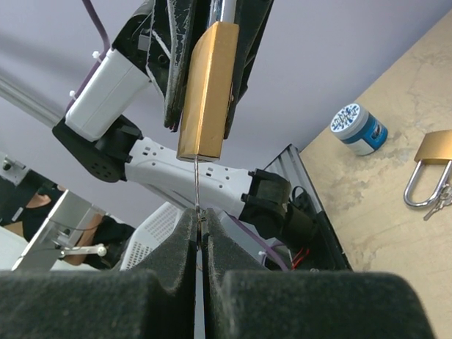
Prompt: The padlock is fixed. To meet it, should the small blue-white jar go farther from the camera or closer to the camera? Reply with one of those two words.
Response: Closer.

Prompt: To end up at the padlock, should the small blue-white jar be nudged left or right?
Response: Left.

